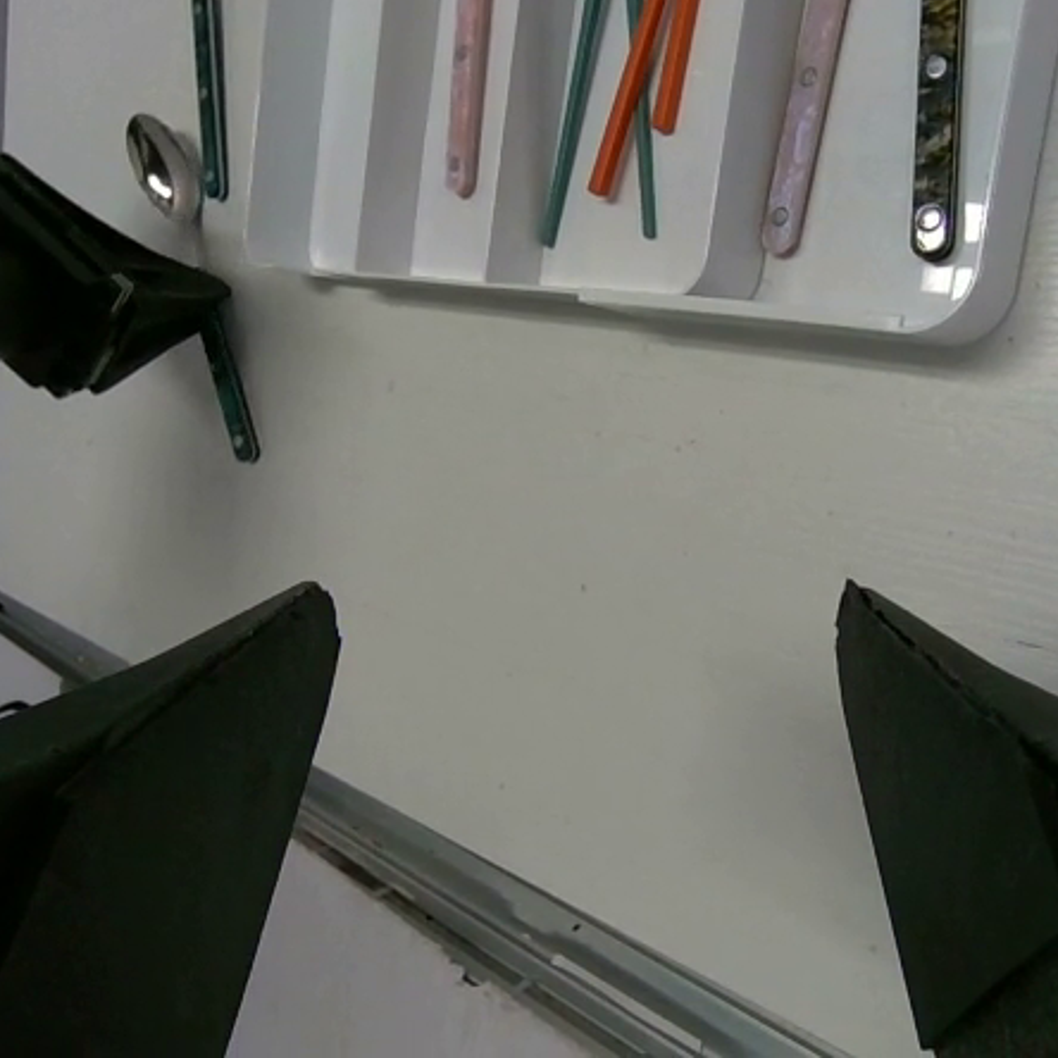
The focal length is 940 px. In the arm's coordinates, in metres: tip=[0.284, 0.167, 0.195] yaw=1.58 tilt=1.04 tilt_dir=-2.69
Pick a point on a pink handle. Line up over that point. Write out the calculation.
Pink handle: at (823, 27)
Going straight down, the gripper lands at: (940, 557)
Offset right in the picture ≈ -0.035 m
Offset up in the picture ≈ 0.174 m
Picture right, in the arm's axes = (cos(yaw), sin(yaw)) = (cos(1.58), sin(1.58)) = (-0.009, 1.000)
Picture up, in the arm's axes = (-sin(yaw), cos(yaw)) = (-1.000, -0.009)
Move = offset right × picture right + offset up × picture up = -0.035 × (-0.009, 1.000) + 0.174 × (-1.000, -0.009) = (-0.174, -0.037) m
New position = tip + move = (0.284, 0.167) + (-0.174, -0.037) = (0.110, 0.130) m
Length of the move = √((-0.174)² + (-0.037)²) = 0.178 m
Lined up already (within 0.02 m)? 0.178 ≥ 0.02, so no
